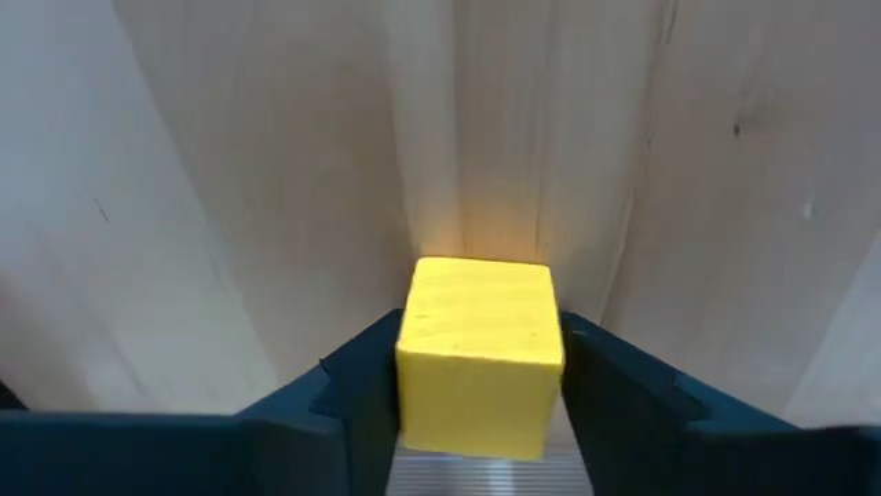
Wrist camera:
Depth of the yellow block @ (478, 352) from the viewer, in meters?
0.075m.
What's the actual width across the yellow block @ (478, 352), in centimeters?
2.8cm.
